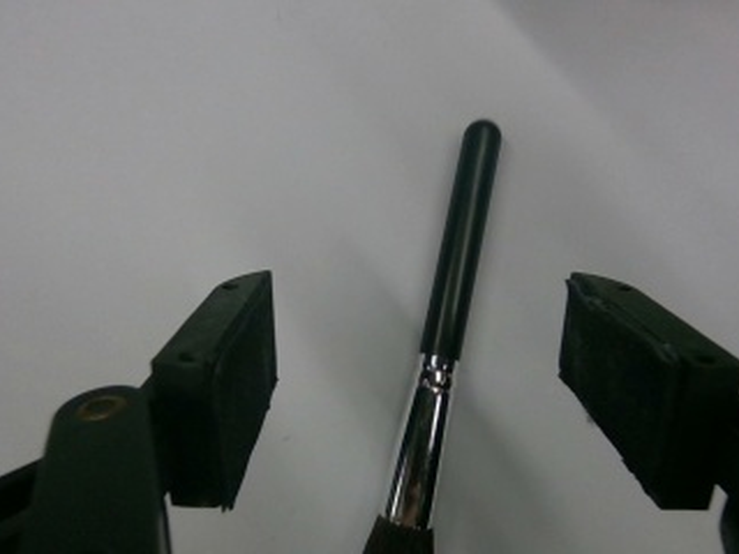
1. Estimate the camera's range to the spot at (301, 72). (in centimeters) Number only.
16.8
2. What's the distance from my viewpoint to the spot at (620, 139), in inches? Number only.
6.3
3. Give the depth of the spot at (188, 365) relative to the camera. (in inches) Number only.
2.6
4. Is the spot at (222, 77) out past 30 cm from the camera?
No.
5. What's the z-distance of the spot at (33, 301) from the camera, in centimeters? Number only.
16.0
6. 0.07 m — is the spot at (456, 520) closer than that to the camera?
No.
